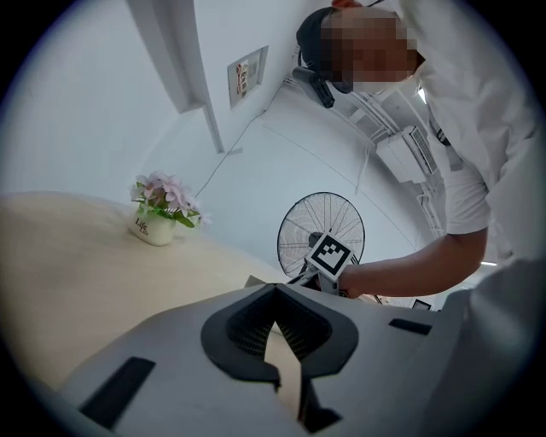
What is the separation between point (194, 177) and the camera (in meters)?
1.105

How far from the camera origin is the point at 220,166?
140.6 centimetres

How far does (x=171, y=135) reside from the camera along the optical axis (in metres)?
0.613

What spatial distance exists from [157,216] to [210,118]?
0.960 m

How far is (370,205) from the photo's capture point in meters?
1.860

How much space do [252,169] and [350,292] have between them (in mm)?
1539

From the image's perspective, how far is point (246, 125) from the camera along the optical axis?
4.660 feet

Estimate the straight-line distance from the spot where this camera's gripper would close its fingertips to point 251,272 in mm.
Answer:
412

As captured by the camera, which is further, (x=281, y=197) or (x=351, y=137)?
(x=351, y=137)

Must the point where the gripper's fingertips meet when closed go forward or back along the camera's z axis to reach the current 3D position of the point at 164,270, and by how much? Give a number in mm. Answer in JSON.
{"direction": "forward", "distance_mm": 99}

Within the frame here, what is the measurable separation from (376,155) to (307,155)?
1.555m

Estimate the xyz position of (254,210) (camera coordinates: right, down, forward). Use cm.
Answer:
(-20.8, -10.3, 148.7)

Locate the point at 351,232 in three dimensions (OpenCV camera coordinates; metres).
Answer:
(0.664, 0.112, 0.975)

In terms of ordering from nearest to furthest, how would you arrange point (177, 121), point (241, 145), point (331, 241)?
point (331, 241) < point (177, 121) < point (241, 145)

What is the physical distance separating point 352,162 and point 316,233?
1629 mm

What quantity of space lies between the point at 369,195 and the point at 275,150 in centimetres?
171.1

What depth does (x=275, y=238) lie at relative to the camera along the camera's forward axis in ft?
5.027

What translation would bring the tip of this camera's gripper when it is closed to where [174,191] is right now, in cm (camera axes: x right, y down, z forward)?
(-23.3, -11.7, 14.2)

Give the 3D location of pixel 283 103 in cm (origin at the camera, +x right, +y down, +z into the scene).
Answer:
(17.1, -177.0, 157.6)

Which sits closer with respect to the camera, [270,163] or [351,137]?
[270,163]

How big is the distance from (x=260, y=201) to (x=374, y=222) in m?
1.960

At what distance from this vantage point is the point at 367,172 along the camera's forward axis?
1854 mm

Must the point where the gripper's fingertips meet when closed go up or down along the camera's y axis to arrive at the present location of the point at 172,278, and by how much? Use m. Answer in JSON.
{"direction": "down", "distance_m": 0.065}

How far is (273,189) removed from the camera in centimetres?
153.5

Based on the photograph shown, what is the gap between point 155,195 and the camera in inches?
9.27

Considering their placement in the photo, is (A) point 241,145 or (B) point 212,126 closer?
(B) point 212,126

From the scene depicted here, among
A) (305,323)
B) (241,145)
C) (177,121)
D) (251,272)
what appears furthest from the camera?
(241,145)
